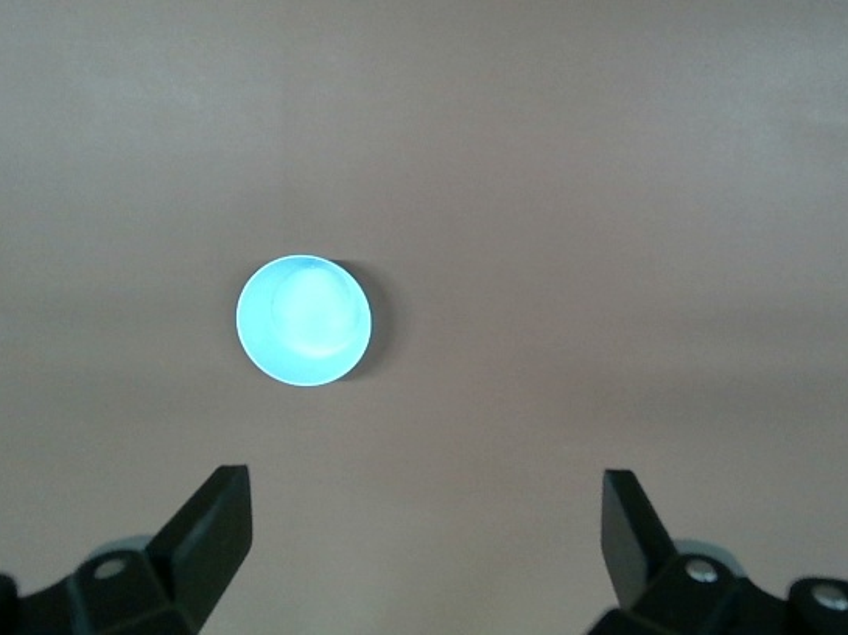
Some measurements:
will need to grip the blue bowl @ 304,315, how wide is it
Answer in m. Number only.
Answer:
0.120
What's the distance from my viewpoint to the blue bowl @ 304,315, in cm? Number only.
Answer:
57.6
